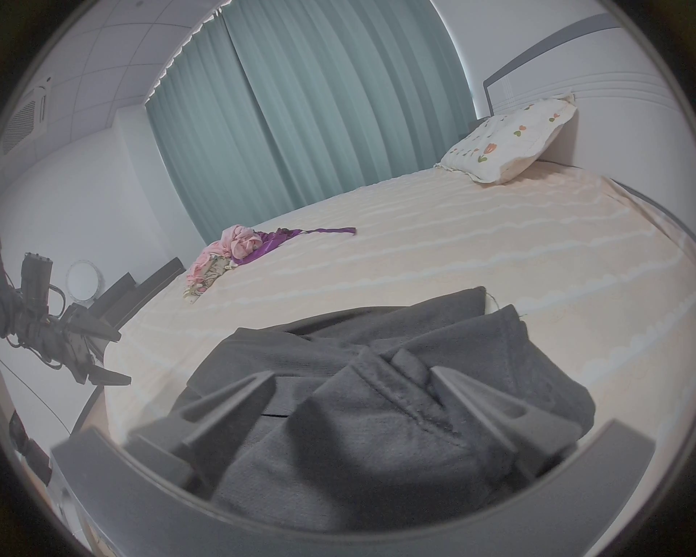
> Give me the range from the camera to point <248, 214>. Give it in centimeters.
Somewhere near 182.7 cm.
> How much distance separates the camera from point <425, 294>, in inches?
I'd say 7.3 in.
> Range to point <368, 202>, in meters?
Estimated at 0.633 m.
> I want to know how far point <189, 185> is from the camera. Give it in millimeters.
It's 1768 mm away.
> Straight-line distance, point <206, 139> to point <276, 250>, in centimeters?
The distance is about 205.0 cm.
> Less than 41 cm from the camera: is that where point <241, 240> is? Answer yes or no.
No.
